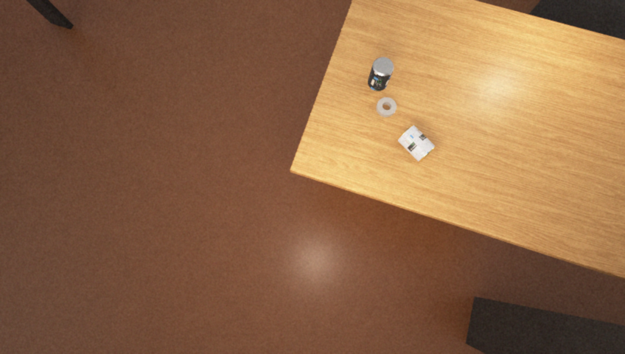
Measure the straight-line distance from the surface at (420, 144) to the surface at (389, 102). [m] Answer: 0.206
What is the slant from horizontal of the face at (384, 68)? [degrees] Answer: 0
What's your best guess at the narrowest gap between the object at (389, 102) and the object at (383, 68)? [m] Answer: 0.036
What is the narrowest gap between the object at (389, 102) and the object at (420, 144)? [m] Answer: 0.081
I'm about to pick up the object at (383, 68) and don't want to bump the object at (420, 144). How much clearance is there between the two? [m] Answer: 0.181
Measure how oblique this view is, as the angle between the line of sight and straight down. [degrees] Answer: 15
